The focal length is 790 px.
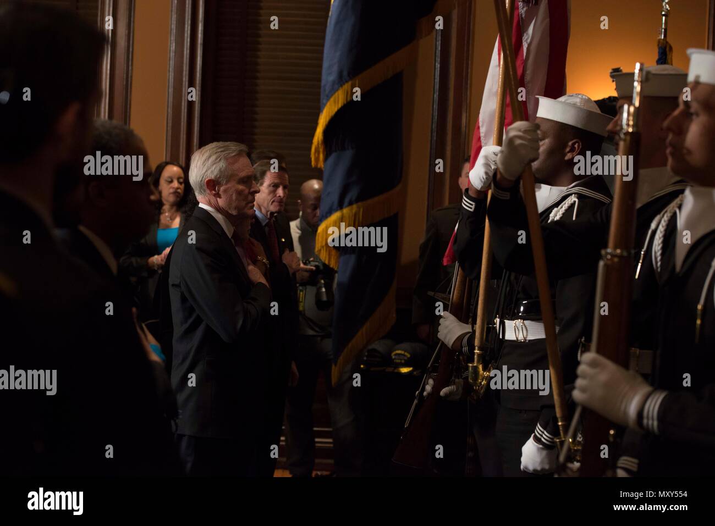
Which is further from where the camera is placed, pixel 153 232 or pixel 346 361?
pixel 153 232

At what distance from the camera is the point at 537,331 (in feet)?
8.05

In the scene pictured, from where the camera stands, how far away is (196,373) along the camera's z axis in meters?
2.56

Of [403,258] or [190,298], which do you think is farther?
[403,258]

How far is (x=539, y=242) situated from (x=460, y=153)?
3.07 metres

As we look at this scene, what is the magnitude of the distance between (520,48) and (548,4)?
0.23m

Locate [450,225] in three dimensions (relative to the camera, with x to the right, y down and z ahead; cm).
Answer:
(51, -21, 434)

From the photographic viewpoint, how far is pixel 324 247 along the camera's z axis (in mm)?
2391

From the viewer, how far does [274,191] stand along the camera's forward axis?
12.3 feet

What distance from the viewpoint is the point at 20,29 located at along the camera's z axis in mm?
1083

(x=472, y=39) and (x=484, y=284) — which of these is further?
(x=472, y=39)

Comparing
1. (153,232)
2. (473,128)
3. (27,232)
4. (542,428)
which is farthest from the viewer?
(473,128)

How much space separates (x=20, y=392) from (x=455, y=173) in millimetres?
4035

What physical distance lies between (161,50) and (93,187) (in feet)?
13.0

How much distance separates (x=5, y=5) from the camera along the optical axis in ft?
3.62

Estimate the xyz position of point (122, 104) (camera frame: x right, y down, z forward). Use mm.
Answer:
(-1465, -989, 4938)

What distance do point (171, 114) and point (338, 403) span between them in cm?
211

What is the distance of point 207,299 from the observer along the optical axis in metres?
2.51

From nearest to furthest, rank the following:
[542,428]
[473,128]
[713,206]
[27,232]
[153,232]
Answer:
[27,232]
[713,206]
[542,428]
[153,232]
[473,128]

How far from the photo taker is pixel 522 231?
2162mm

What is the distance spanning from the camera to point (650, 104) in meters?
2.05

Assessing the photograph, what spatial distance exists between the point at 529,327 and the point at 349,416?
2032 mm

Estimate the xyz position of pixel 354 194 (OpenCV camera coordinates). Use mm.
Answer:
(-9, -200, 2316)
